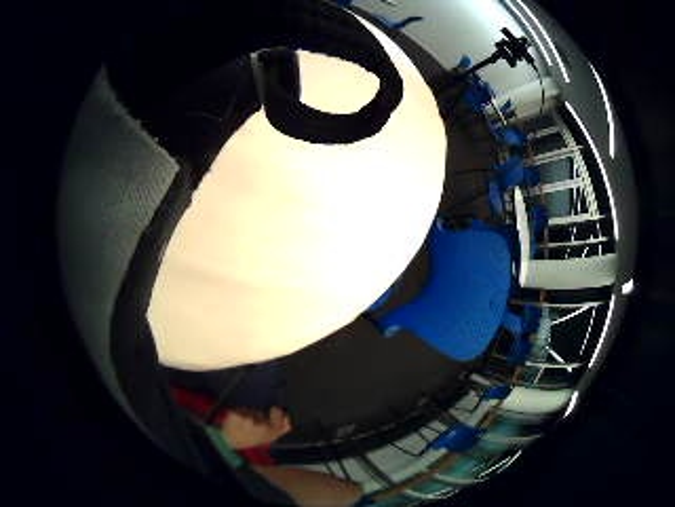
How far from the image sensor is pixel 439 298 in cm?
48.9

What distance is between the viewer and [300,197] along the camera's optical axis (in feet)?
0.615

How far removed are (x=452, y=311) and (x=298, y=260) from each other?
522 mm

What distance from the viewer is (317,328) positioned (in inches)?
7.99

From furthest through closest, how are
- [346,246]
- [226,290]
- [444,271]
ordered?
[444,271], [346,246], [226,290]

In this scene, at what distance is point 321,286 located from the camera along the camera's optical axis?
206mm

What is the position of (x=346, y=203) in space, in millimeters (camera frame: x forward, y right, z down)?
(225, 6, -58)

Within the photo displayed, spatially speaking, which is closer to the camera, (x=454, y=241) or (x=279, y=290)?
(x=279, y=290)

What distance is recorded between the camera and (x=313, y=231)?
202mm

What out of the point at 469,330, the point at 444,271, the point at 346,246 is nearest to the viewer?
the point at 346,246

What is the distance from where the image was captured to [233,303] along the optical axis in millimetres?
152

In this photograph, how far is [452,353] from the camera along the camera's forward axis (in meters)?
0.376

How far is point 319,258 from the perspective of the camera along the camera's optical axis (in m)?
0.203

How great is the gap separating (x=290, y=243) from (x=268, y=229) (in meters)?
0.030

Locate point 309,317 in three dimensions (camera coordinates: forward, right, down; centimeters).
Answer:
(19.9, -4.5, 9.9)

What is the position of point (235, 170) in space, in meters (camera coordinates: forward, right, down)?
(0.142, -0.117, -0.080)

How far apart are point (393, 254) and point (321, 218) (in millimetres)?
132

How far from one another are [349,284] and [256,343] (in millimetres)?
148

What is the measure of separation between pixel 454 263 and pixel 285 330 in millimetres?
594

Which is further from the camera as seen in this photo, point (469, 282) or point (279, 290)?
point (469, 282)

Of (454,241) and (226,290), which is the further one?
(454,241)

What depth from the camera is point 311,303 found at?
0.200m

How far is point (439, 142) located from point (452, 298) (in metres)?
0.486
